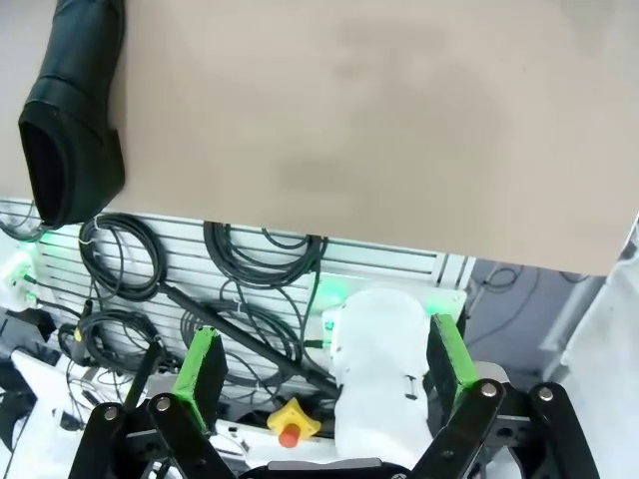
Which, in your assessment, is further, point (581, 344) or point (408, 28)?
point (581, 344)

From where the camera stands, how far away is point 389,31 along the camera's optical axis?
24.0 centimetres

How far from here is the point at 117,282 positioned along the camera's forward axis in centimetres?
59.9

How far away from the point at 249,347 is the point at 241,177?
0.373 meters

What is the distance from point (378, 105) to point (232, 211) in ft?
0.551

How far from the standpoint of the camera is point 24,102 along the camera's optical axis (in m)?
0.294

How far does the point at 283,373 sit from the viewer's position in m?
0.674

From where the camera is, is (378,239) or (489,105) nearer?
(489,105)

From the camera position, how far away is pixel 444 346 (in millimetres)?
110

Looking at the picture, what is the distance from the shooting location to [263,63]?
0.869ft

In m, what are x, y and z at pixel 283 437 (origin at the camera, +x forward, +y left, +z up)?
(0.614, 0.071, -0.351)

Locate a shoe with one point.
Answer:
(71, 111)

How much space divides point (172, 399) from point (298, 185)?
0.825 ft

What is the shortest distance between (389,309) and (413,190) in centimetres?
24.9

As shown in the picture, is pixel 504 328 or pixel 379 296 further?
pixel 504 328

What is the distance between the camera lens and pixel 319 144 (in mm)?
297

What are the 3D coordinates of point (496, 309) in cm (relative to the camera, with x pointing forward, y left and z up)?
(145.1, -77.3, -26.1)

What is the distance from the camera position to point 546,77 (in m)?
0.235
